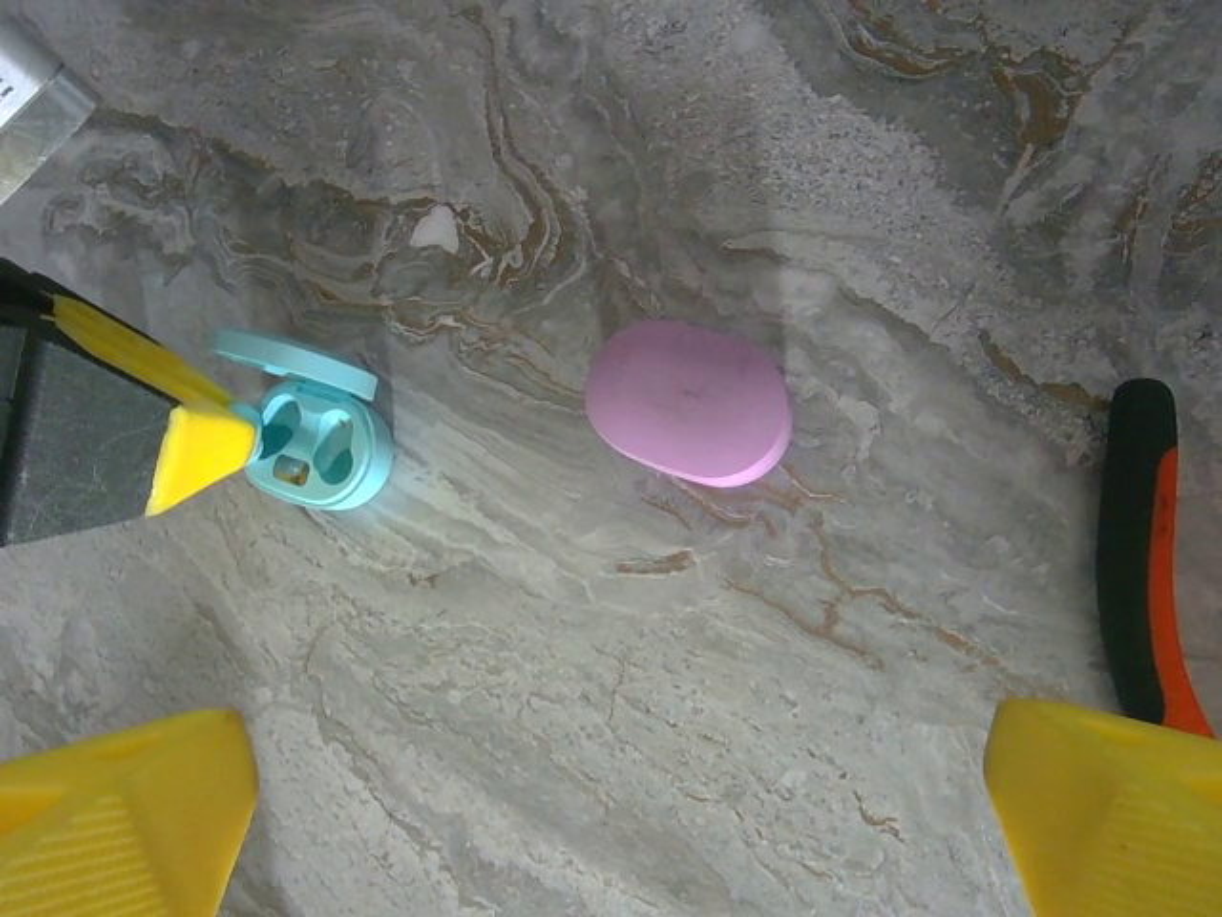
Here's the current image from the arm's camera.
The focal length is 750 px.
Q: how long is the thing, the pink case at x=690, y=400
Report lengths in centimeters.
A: 5.9 cm.
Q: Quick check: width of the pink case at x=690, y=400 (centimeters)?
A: 4.1 cm.
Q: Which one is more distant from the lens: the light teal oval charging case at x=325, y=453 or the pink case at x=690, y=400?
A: The light teal oval charging case.
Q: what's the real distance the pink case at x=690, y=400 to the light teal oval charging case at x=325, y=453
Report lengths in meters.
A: 0.130 m.
